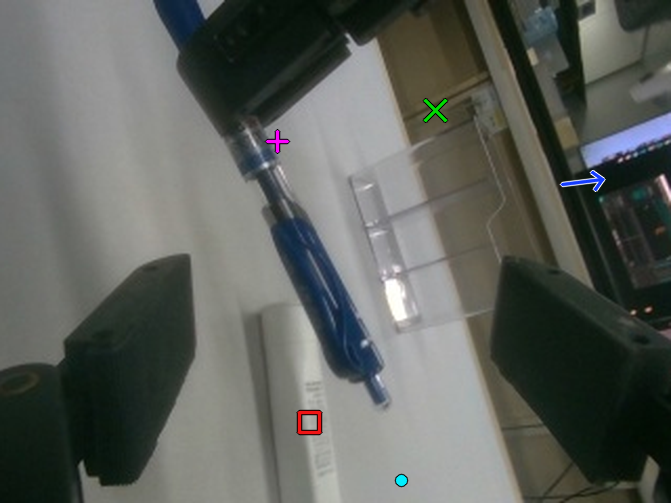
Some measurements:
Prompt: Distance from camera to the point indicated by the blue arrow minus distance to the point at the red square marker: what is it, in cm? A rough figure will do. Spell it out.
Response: one hundred fifty-seven centimetres

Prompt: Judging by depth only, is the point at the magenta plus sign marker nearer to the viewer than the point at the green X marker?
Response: yes

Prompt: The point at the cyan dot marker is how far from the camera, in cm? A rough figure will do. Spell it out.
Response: twenty-eight centimetres

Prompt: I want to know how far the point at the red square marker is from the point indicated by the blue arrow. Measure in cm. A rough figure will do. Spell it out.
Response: one hundred eighty-nine centimetres

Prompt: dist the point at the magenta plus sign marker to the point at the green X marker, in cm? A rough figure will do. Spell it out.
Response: one hundred fifty-eight centimetres

